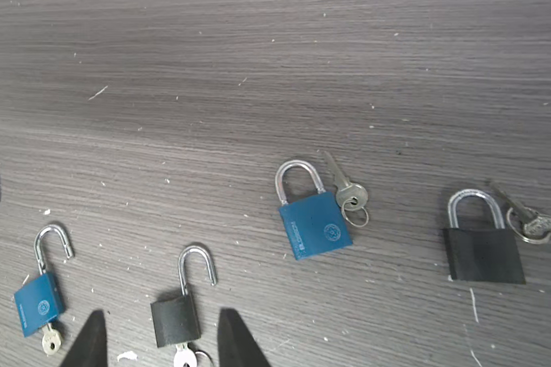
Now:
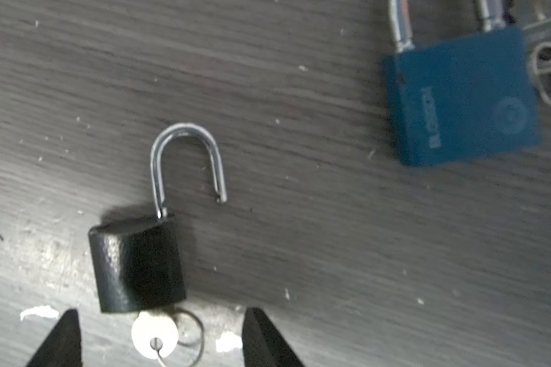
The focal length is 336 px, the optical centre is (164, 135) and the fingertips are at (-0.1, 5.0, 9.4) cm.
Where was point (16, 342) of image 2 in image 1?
out of view
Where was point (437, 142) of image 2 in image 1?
[302, 247]
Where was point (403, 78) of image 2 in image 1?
[284, 218]
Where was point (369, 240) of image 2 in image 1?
[291, 303]
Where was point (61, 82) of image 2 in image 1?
[137, 230]
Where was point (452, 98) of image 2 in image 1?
[305, 226]
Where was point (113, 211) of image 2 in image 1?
[162, 294]
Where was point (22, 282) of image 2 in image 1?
[119, 337]
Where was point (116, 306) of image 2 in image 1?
[163, 343]
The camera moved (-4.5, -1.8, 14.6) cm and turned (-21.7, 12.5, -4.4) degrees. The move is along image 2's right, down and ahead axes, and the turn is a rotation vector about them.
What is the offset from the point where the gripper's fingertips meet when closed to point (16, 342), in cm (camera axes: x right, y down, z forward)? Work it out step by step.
Match in image 1: out of view, so can't triangulate
Depth ~ 13.7 cm
Right of the camera ~ -6.0 cm
Down from the camera ~ 7.9 cm
Offset = (right, down, depth) - fingertips = (-6.0, 7.9, 13.7) - (-0.1, 5.0, 9.4) = (-5.9, 2.9, 4.3) cm
Between the fingers? no
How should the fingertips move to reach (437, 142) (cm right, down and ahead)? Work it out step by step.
Match in image 1: (302, 247)
Lens distortion: small
Without the rotation = (302, 247) rotated by (21.7, -12.5, 4.4) degrees = (214, 119)
Shift in x = 214 - 437 = -223 px
Pixels from centre = 214 - 164 = 50 px
Depth = (focal length * move right - pixels from centre * move ahead) / shift = (336 * (-4.5) - 50 * 14.6) / (-223) = (-1512 - 730) / (-223) = -2242 / (-223) = 10.1 cm
Right of the camera = (x - centre x) * depth / focal length = (437 - 164) * 10.1 / 336 = 8.2 cm
Down from the camera = (y - centre y) * depth / focal length = (142 - 135) * 10.1 / 336 = 0.2 cm
Offset = (right, down, depth) - fingertips = (8.2, 0.2, 10.1) - (-0.1, 5.0, 9.4) = (8.3, -4.8, 0.7) cm
Between the fingers? no
